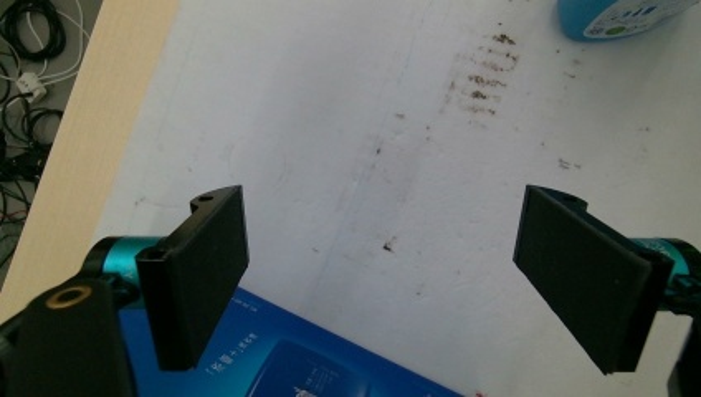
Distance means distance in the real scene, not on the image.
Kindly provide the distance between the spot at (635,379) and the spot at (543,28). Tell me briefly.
roughly 10.4 inches

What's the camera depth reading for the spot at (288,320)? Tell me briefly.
Depth: 11.0 inches.

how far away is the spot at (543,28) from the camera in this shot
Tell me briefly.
10.4 inches or so.

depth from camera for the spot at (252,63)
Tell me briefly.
I'd say 11.7 inches.

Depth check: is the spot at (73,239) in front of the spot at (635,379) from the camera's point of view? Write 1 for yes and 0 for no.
0

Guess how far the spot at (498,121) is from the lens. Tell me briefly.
That's 10.6 inches.

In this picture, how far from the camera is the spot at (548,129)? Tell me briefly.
About 10.4 inches.

